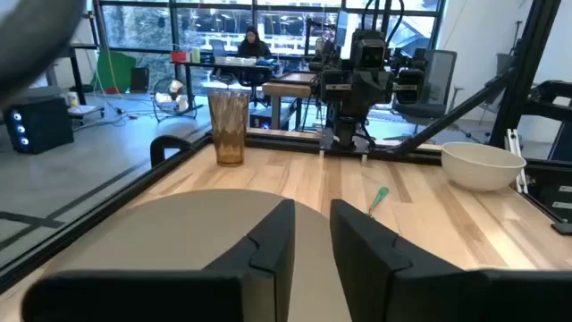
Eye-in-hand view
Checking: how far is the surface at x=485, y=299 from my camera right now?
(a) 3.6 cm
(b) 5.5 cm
a
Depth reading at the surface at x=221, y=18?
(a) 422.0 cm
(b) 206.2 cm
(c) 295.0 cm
a
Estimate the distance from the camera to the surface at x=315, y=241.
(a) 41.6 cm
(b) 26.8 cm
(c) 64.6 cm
a
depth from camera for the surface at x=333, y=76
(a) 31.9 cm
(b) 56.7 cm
b
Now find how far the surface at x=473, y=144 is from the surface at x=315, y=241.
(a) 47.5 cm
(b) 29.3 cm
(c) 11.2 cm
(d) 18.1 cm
a
